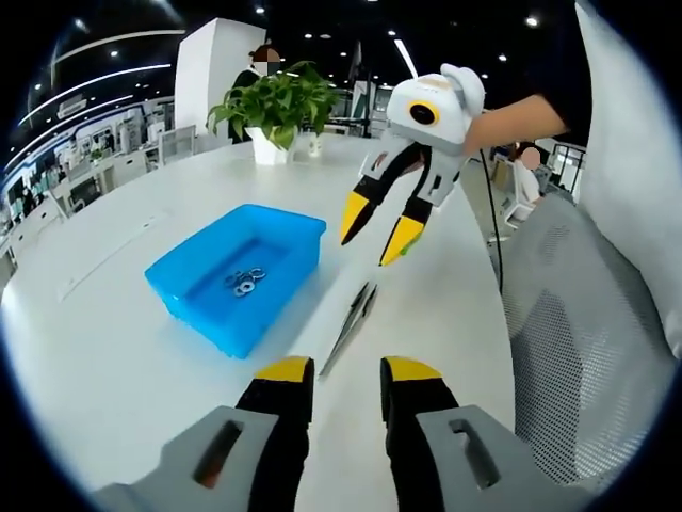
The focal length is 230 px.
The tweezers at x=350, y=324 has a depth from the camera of 204 mm.
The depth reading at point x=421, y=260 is 299 mm.
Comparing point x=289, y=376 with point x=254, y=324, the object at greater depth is point x=254, y=324.
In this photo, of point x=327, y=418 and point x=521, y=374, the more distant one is point x=521, y=374.
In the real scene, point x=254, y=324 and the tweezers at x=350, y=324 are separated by 88 mm, point to point.
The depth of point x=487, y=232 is 2319 mm.
